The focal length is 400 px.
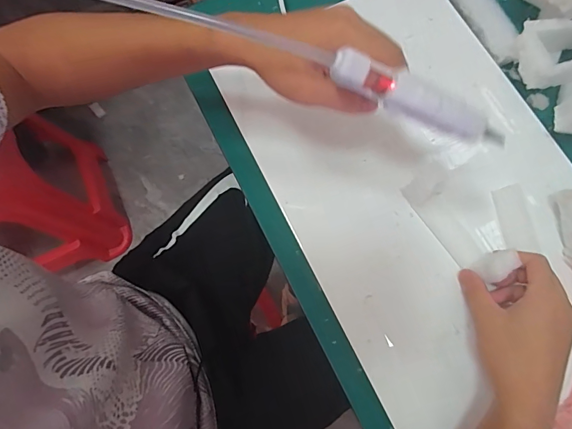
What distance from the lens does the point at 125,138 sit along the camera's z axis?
131.4 cm

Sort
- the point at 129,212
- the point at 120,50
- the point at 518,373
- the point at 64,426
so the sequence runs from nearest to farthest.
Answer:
the point at 64,426
the point at 518,373
the point at 120,50
the point at 129,212

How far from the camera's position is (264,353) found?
535mm

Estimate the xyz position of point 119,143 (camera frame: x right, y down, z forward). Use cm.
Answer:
(-52.7, -22.7, 131.6)

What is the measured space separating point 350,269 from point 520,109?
264mm

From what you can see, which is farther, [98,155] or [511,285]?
[98,155]

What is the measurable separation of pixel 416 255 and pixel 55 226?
0.932 m

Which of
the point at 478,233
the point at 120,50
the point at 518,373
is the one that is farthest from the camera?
the point at 478,233

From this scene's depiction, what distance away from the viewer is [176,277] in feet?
1.806

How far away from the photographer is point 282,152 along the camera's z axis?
427 mm

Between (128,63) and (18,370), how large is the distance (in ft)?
0.796

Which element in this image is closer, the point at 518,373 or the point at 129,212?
the point at 518,373

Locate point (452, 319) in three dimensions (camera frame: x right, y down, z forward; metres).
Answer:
(0.160, 0.100, 0.366)

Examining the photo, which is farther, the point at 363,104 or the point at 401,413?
the point at 401,413

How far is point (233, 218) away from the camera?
591mm

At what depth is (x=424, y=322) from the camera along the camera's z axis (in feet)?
1.204

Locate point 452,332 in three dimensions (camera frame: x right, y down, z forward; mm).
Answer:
(159, 112, 363)

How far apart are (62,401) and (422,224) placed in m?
0.329

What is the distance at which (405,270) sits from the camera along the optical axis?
1.250 ft

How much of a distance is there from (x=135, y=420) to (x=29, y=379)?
9.1 centimetres

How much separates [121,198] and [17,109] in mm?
920

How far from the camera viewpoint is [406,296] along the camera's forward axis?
375 mm

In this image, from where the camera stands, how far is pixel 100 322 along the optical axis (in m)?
0.404
